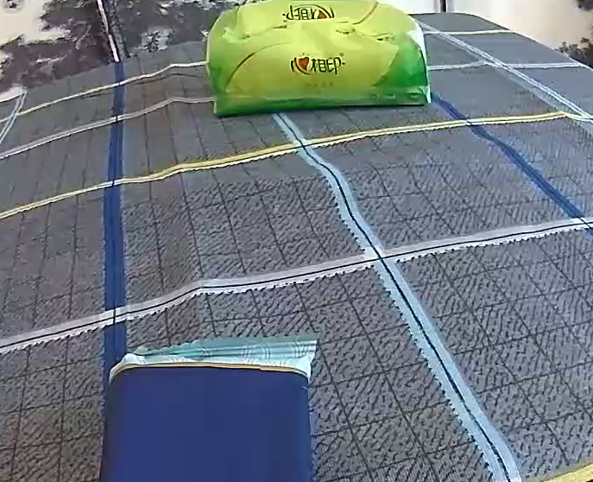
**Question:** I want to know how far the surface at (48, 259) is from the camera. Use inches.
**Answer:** 9.0 in

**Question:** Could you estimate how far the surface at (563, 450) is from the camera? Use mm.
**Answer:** 130 mm

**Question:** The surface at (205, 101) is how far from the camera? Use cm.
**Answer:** 36.6 cm

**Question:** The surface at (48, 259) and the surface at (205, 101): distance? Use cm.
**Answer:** 18.2 cm

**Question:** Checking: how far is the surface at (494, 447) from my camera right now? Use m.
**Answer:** 0.133 m

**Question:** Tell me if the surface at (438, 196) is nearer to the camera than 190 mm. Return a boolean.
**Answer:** false

